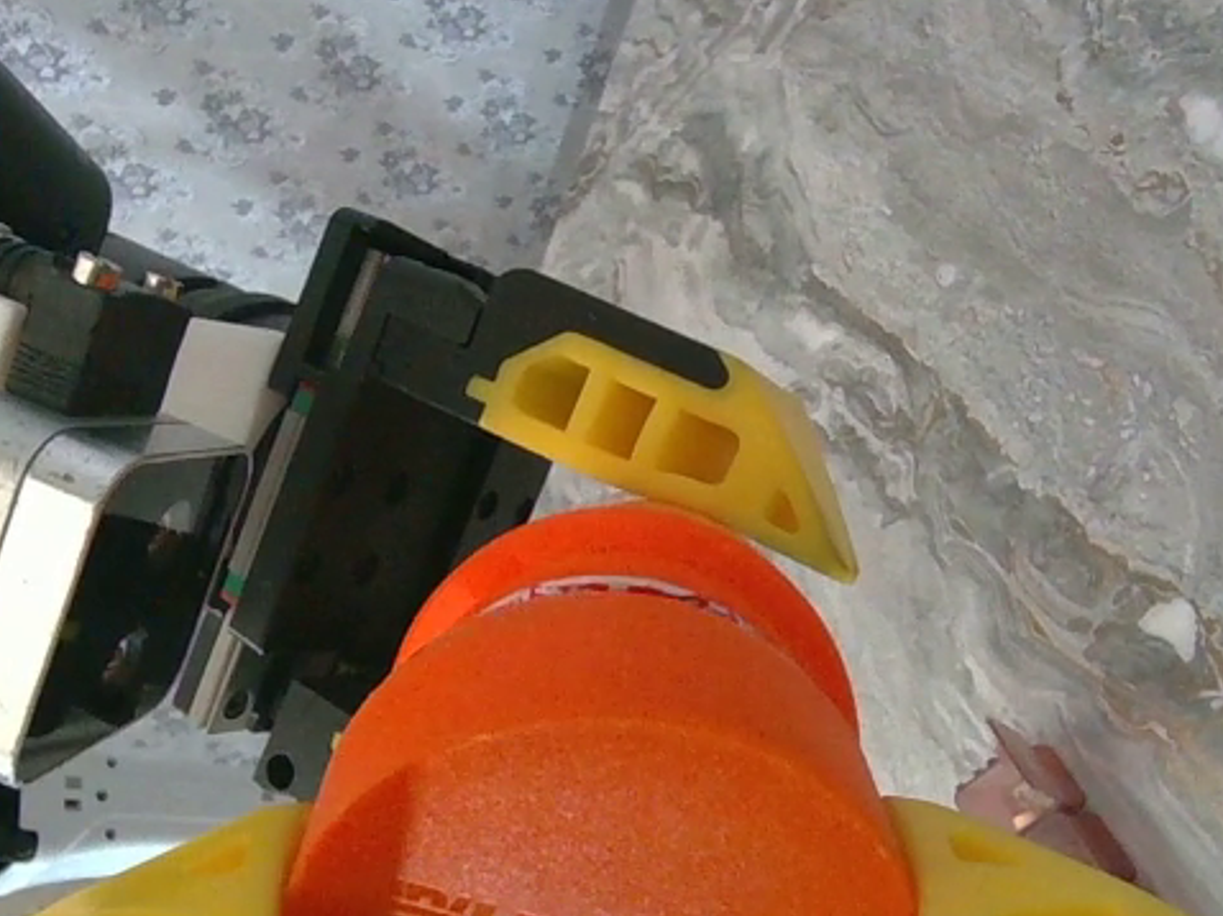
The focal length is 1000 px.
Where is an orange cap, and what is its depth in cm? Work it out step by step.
Location: (602, 871)
Edges: (318, 805), (881, 805)
Size in pixels = 881 - 318 = 563 px
True size ≈ 4.3 cm
Depth = focal length * true size / size in pixels = 1000 * 4.3 / 563 = 7.6 cm
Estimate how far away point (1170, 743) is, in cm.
34.4
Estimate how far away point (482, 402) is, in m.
0.157
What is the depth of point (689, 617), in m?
0.085
